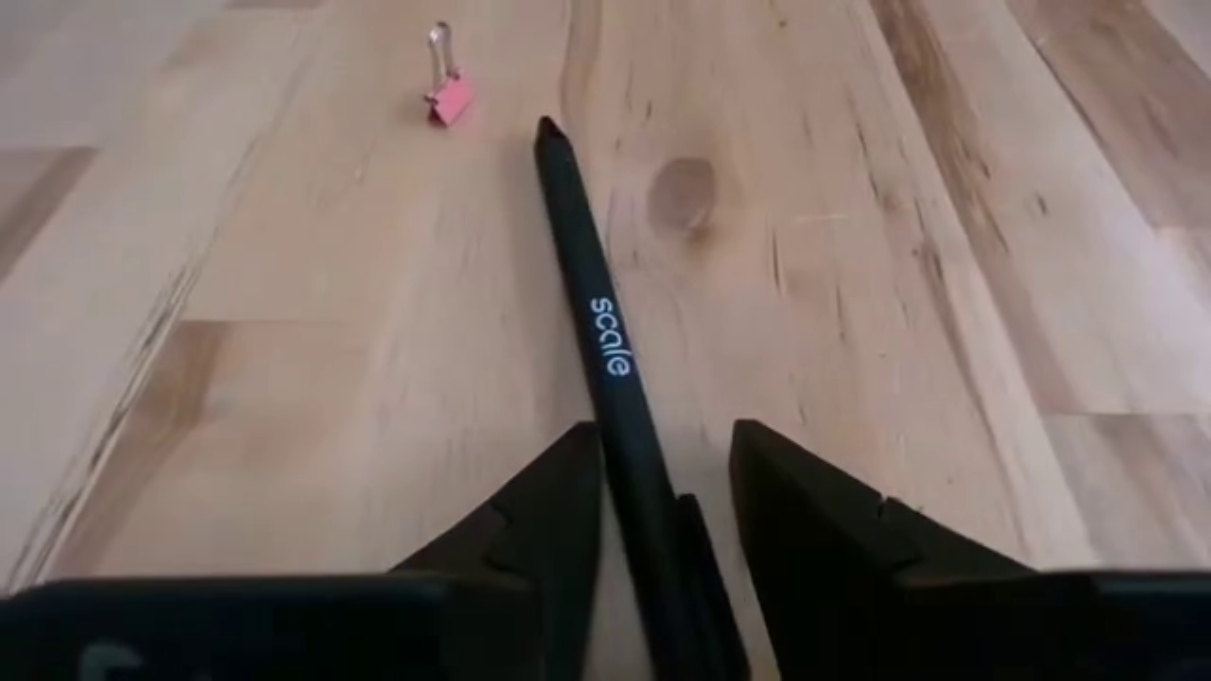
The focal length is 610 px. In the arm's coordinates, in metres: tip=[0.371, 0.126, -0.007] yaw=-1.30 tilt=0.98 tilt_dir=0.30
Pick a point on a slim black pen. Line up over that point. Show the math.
Slim black pen: pixel (602, 341)
Spot straight below the gripper: (679, 456)
Offset right in the picture ≈ -0.014 m
Offset up in the picture ≈ 0.020 m
Picture right, in the arm's axes = (cos(yaw), sin(yaw)) = (cos(-1.30), sin(-1.30)) = (0.267, -0.964)
Picture up, in the arm's axes = (-sin(yaw), cos(yaw)) = (0.964, 0.267)
Move = offset right * picture right + offset up * picture up = -0.014 * (0.267, -0.964) + 0.020 * (0.964, 0.267) = (0.016, 0.019) m
Target = tip + move = (0.371, 0.126) + (0.016, 0.019) = (0.387, 0.145) m
Distance to move = sqrt(0.016^2 + 0.019^2) = 0.025 m
Lined up already (within 0.02 m)? 0.025 >= 0.02, so no
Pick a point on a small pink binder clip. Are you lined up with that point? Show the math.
Small pink binder clip: pixel (449, 95)
Spot straight below the gripper: (679, 456)
Offset right in the picture ≈ -0.059 m
Offset up in the picture ≈ 0.105 m
Picture right, in the arm's axes = (cos(yaw), sin(yaw)) = (cos(-1.30), sin(-1.30)) = (0.267, -0.964)
Picture up, in the arm's axes = (-sin(yaw), cos(yaw)) = (0.964, 0.267)
Move = offset right * picture right + offset up * picture up = -0.059 * (0.267, -0.964) + 0.105 * (0.964, 0.267) = (0.085, 0.085) m
Target = tip + move = (0.371, 0.126) + (0.085, 0.085) = (0.456, 0.211) m
Distance to move = sqrt(0.085^2 + 0.085^2) = 0.120 m
Lined up (within 0.02 m)? 0.120 >= 0.02, so no
